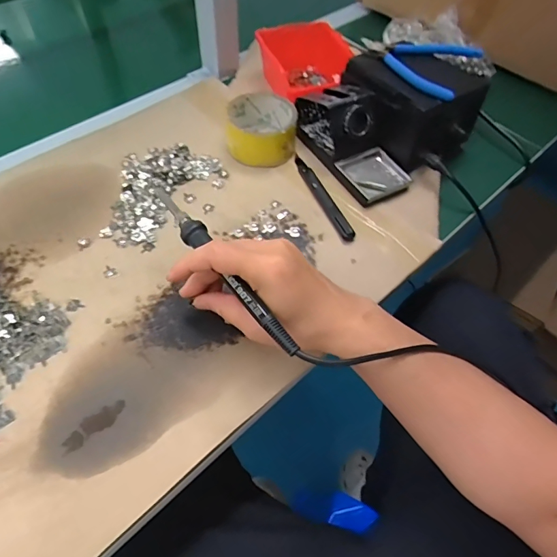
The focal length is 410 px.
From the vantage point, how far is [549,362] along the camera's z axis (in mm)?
1102

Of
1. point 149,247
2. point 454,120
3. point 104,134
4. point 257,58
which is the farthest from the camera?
point 257,58

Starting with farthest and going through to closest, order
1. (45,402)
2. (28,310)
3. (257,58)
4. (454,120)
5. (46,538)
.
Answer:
(257,58) → (454,120) → (28,310) → (45,402) → (46,538)

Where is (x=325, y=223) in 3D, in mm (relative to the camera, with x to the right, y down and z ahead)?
(52, -62, 460)

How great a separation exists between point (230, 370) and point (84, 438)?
0.13 meters

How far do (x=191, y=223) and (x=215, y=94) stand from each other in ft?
1.04

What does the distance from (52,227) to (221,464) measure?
1.019ft

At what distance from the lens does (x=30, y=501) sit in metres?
0.30

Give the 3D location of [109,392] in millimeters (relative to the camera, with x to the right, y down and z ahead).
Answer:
(-144, 97, 351)

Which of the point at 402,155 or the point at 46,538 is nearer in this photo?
the point at 46,538

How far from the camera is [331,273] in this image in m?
0.43

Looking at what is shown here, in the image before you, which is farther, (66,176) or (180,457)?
(66,176)

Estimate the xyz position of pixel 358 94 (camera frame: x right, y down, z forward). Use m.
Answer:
(0.096, -0.220, 0.495)

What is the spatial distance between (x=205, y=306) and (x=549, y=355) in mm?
1085

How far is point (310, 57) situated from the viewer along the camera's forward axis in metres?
0.62

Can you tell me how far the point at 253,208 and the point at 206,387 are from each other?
0.21 m

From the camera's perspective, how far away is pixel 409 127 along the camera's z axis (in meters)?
0.47

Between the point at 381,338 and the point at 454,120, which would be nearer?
the point at 381,338

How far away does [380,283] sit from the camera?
0.42 metres

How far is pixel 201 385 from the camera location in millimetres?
354

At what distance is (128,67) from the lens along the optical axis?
97.6 cm

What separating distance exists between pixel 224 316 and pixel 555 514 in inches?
11.96

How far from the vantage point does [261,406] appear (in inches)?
13.32
